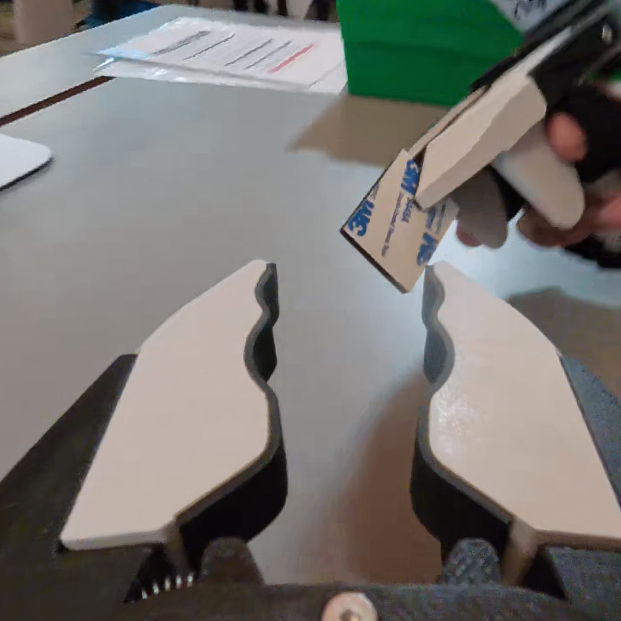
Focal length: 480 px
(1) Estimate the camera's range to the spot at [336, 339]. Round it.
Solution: I'd estimate 0.25 meters.
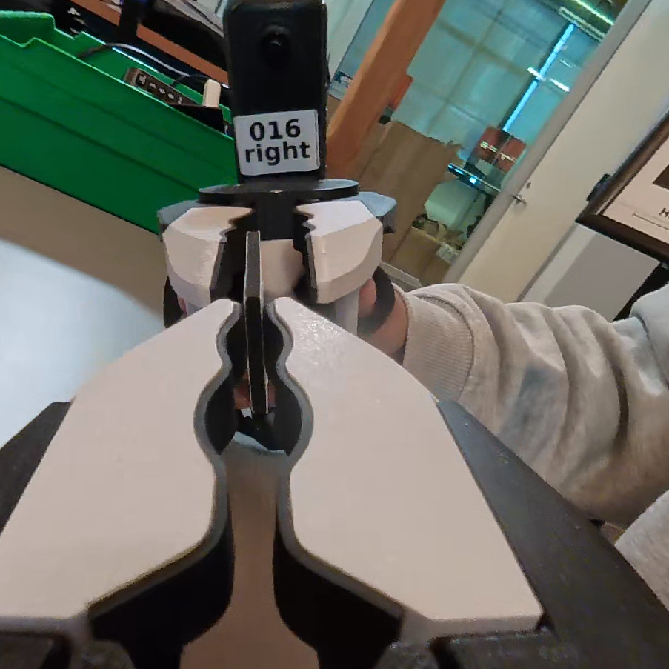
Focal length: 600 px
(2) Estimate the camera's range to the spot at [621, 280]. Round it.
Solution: I'd estimate 3.08 meters.
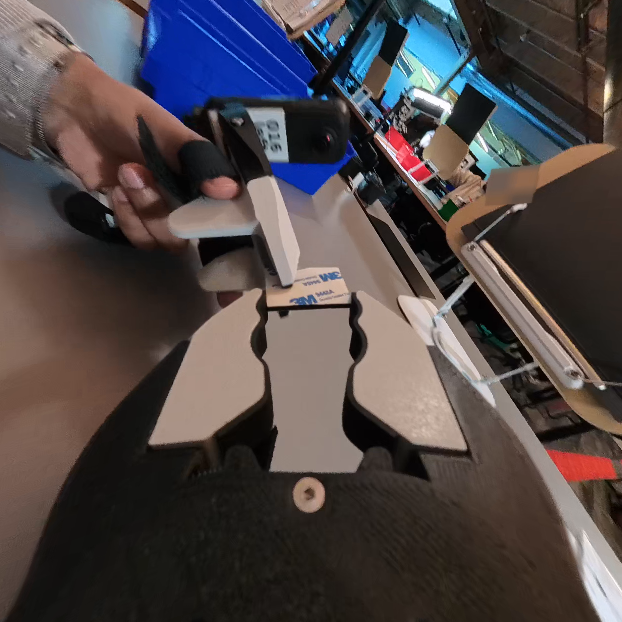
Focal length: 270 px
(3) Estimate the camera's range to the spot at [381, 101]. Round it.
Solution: I'd estimate 3.40 meters.
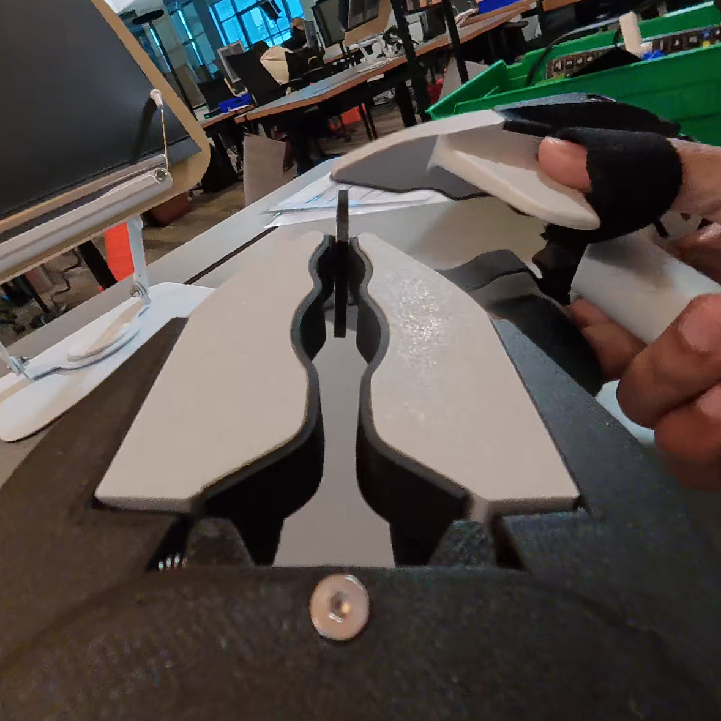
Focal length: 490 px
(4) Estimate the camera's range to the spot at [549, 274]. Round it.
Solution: I'd estimate 0.19 meters.
